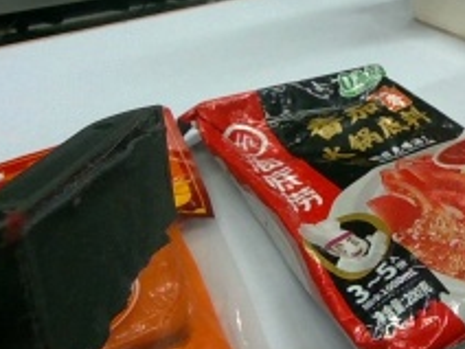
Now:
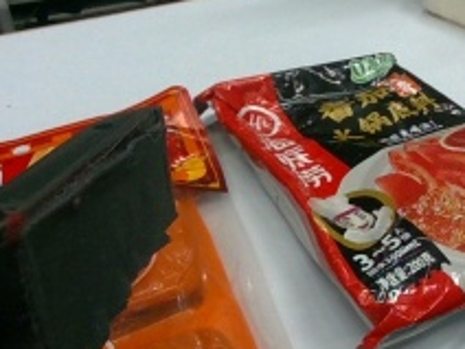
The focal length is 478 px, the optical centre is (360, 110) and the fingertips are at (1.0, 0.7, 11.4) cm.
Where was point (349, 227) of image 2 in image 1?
[342, 254]
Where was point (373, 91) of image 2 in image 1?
[363, 105]
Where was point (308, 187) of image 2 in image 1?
[298, 212]
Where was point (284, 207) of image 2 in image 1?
[273, 233]
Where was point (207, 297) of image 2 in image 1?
[193, 334]
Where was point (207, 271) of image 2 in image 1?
[193, 305]
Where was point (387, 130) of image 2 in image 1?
[378, 147]
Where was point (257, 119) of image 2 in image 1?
[244, 139]
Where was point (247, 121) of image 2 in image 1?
[233, 141]
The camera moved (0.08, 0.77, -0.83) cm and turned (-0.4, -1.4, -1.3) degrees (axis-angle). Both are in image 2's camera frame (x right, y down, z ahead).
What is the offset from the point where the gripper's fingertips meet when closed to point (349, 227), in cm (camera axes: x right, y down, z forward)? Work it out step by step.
Same point in image 1: (342, 254)
Lens distortion: small
Corrected for the turn = (342, 254) rotated by (0.4, 1.4, 1.3) degrees = (350, 250)
Shift in y = 250 - 227 = 23 px
Pixels from centre = 250 - 110 = 140 px
Depth = (focal length × move down - pixels from centre × move ahead) / shift = (478 × 0.77 - 140 × (-0.83)) / 23 = (368.06 - (-116.2)) / 23 = 484.26 / 23 = 21.1 cm
Right of the camera = (x - centre x) × depth / focal length = (349 - 360) × 21.1 / 478 = -0.5 cm
Down from the camera = (y - centre y) × depth / focal length = (227 - 110) × 21.1 / 478 = 5.2 cm
Offset = (right, down, depth) - fingertips = (-0.5, 5.2, 21.1) - (1.0, 0.7, 11.4) = (-1.5, 4.5, 9.7) cm
Would the fingertips close on that exact spot? no
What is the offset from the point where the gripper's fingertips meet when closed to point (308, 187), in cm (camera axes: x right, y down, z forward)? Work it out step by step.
Same point in image 1: (298, 212)
Lens distortion: small
Corrected for the turn = (298, 212) rotated by (0.4, 1.4, 1.3) degrees = (308, 207)
Shift in y = 207 - 187 = 20 px
Pixels from centre = 207 - 110 = 97 px
Depth = (focal length × move down - pixels from centre × move ahead) / shift = (478 × 0.77 - 97 × (-0.83)) / 20 = (368.06 - (-80.51)) / 20 = 448.57 / 20 = 22.4 cm
Right of the camera = (x - centre x) × depth / focal length = (308 - 360) × 22.4 / 478 = -2.4 cm
Down from the camera = (y - centre y) × depth / focal length = (187 - 110) × 22.4 / 478 = 3.6 cm
Offset = (right, down, depth) - fingertips = (-2.4, 3.6, 22.4) - (1.0, 0.7, 11.4) = (-3.4, 2.9, 11.0) cm
Would the fingertips close on that exact spot? no
